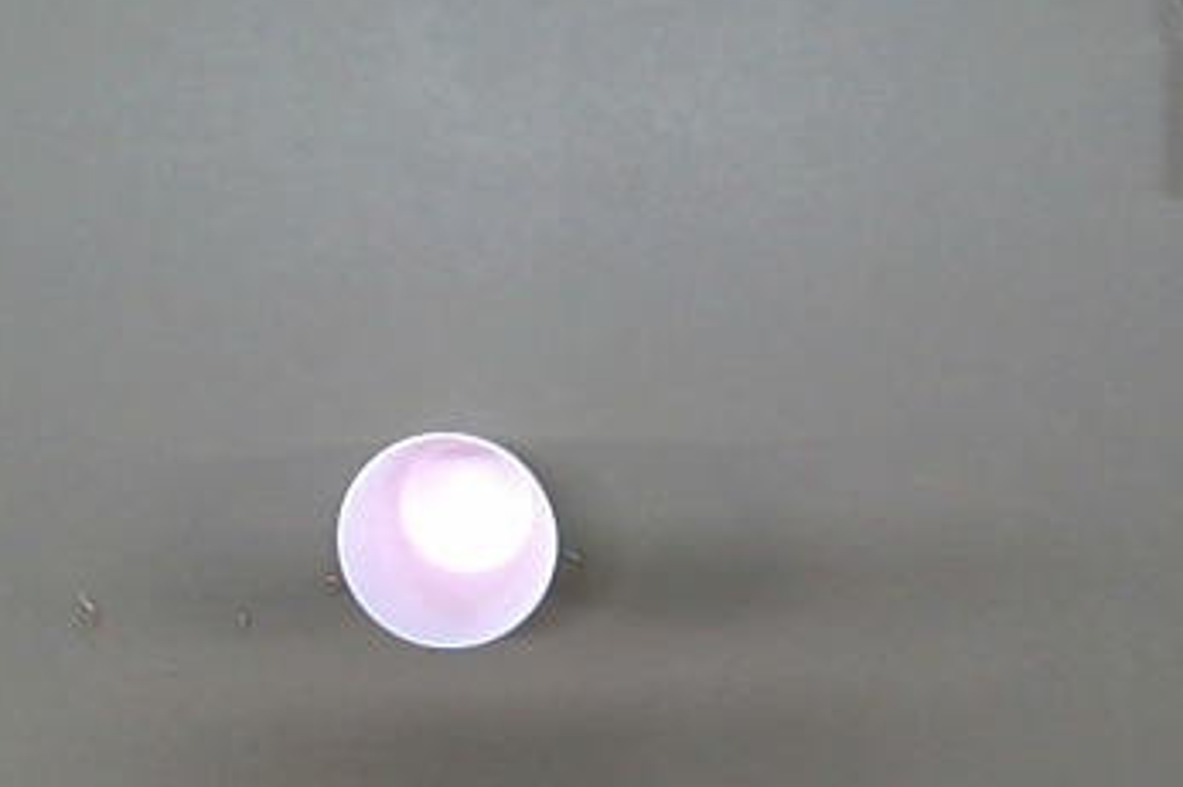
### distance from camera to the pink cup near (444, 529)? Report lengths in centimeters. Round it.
53 cm.

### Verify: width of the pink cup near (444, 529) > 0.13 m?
No.

